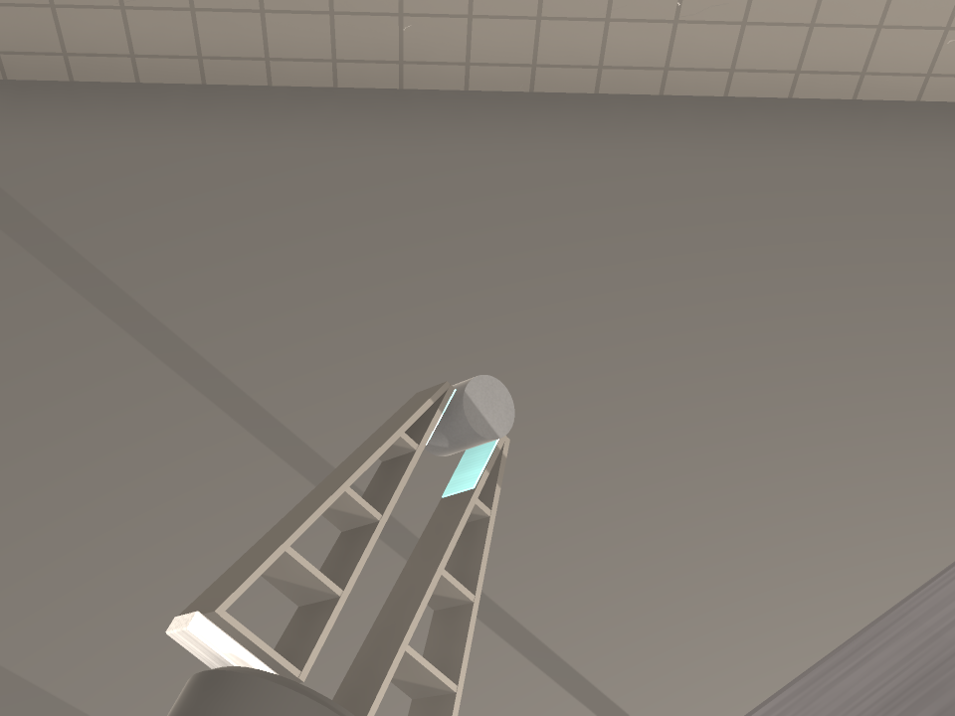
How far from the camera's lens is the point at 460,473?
1.672 ft

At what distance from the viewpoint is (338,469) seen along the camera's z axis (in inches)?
18.99

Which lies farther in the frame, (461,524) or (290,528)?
(461,524)

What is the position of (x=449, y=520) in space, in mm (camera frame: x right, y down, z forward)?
(-9, 50, 494)

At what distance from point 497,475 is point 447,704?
0.245 feet

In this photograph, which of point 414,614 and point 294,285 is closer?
point 414,614

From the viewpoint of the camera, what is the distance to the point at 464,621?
48.2 cm

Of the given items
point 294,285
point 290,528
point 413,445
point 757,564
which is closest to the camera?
point 290,528

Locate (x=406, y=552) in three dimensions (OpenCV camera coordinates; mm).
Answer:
(-27, 74, 609)

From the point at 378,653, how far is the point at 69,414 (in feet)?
0.736

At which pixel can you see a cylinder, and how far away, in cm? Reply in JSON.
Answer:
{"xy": [474, 417], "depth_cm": 49.7}

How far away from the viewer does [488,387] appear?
0.504 meters

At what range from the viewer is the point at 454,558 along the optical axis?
1.645 feet

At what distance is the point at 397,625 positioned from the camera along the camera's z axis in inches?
18.53

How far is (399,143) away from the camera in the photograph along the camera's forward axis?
71.6cm

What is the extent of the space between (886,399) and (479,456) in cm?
22.3

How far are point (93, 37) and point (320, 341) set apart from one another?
17.7 centimetres

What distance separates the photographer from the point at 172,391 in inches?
25.31
